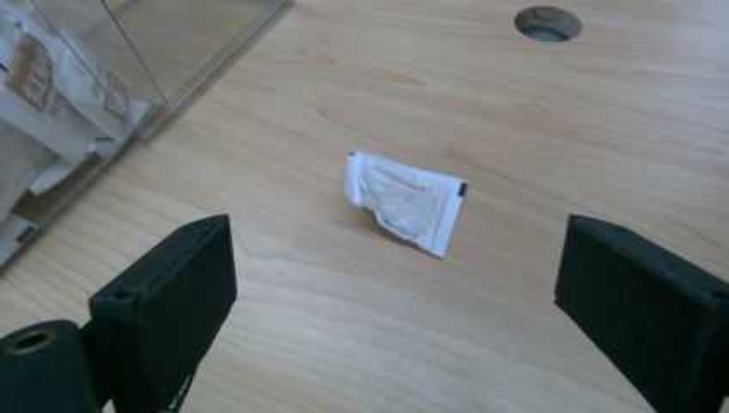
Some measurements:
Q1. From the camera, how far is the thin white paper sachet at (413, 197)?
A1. The thin white paper sachet at (413, 197) lies at roughly 20.1 cm from the camera.

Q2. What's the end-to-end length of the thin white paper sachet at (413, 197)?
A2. Based on the photo, the length of the thin white paper sachet at (413, 197) is estimated at 6.1 cm.

